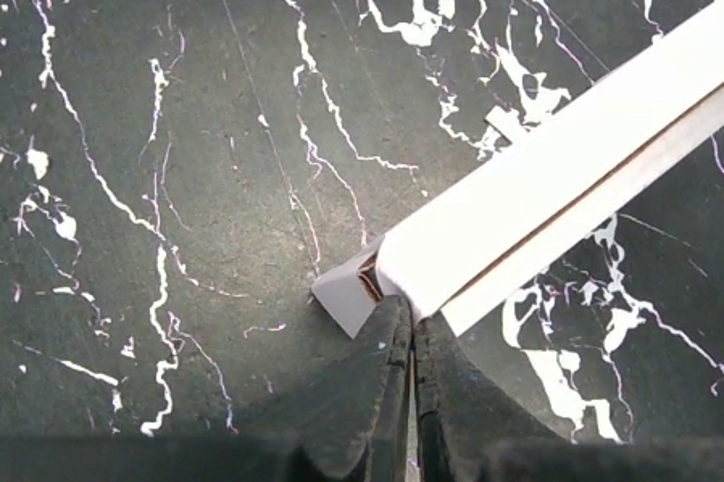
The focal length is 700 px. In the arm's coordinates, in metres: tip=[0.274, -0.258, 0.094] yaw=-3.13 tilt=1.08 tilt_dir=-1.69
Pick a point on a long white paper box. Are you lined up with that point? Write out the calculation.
Long white paper box: pixel (492, 229)
Spot straight below the gripper: (354, 335)
Error right in the picture: about 0.015 m
Error up in the picture: about 0.019 m
Picture right, in the arm's axes = (cos(yaw), sin(yaw)) = (cos(-3.13), sin(-3.13)) = (-1.000, -0.012)
Picture up, in the arm's axes = (-sin(yaw), cos(yaw)) = (0.012, -1.000)
Move = error right * picture right + error up * picture up = 0.015 * (-1.000, -0.012) + 0.019 * (0.012, -1.000) = (-0.015, -0.019) m
Target = tip + move = (0.274, -0.258) + (-0.015, -0.019) = (0.259, -0.277) m
Distance to move = sqrt((-0.015)^2 + (-0.019)^2) = 0.024 m
Lined up (within 0.02 m)? 0.024 >= 0.02, so no
